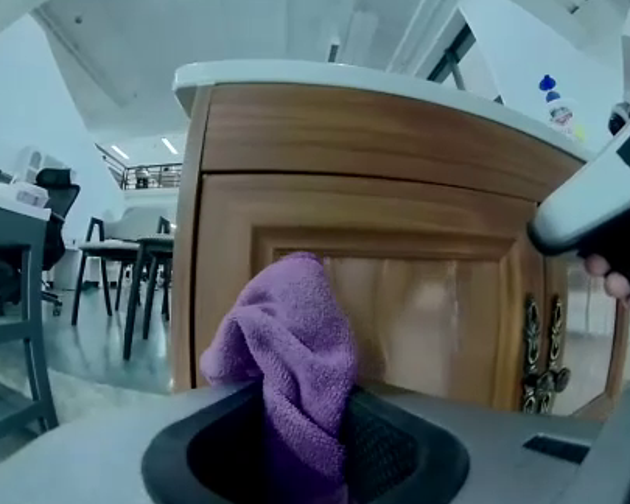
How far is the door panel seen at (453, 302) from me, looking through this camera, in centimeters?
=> 15.3 centimeters
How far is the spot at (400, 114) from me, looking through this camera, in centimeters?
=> 15.8 centimeters
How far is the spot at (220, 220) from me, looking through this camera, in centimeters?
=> 13.6 centimeters
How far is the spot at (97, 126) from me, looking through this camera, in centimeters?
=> 528.6 centimeters
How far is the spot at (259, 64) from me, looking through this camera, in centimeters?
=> 14.9 centimeters
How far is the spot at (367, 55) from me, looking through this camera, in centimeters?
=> 434.2 centimeters
